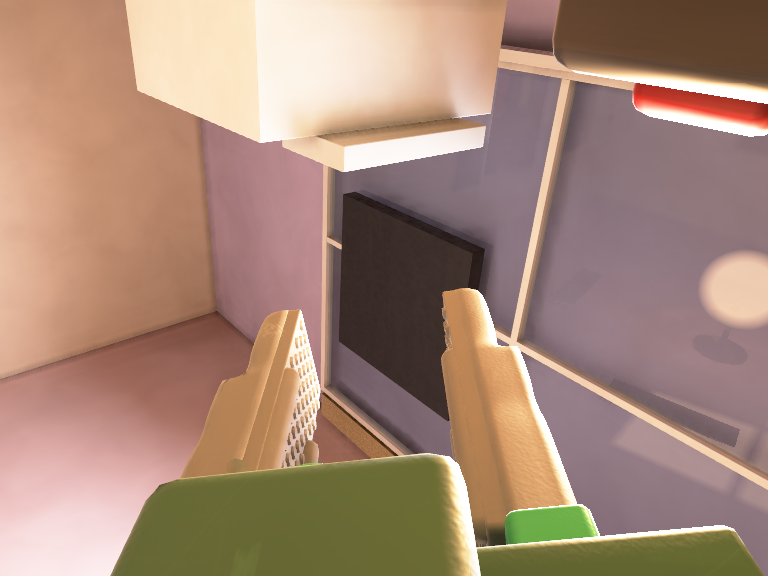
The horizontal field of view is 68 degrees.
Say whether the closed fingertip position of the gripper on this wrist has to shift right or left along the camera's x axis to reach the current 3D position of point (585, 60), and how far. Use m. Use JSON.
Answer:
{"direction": "right", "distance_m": 0.053}

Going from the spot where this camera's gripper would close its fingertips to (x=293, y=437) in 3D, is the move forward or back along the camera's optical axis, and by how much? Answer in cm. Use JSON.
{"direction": "back", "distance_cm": 3.1}

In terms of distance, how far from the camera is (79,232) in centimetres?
296.8

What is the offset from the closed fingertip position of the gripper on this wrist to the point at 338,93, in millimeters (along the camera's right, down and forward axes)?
(-69, -317, 720)

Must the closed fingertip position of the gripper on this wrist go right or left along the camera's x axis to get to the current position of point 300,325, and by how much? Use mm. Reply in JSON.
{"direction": "left", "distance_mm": 20}

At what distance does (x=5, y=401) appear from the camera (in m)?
2.843

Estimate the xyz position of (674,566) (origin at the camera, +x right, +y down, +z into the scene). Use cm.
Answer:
(3.3, 3.1, 6.3)

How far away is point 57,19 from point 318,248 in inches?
61.33

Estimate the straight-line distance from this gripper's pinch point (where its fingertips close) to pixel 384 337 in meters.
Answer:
2.051

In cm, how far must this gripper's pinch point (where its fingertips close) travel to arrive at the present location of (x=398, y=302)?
191.9

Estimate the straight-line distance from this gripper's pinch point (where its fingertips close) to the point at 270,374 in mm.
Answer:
39

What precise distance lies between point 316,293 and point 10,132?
1.579 m

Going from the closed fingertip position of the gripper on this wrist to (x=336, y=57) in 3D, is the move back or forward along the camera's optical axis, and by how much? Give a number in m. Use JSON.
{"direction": "forward", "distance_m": 0.692}

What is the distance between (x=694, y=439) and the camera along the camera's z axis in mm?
1400

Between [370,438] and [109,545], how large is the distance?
1.108m

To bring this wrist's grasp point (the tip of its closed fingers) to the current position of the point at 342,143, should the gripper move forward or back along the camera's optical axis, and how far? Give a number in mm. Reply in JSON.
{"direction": "forward", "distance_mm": 692}

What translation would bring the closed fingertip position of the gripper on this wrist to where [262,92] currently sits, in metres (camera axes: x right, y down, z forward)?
(-0.169, -0.289, 0.635)

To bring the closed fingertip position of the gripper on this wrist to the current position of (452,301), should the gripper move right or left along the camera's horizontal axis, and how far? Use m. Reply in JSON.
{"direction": "right", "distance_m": 0.019}

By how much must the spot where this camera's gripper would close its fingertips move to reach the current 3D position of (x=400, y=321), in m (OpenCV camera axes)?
(0.063, 0.109, 1.940)

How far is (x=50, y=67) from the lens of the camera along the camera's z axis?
260.0cm
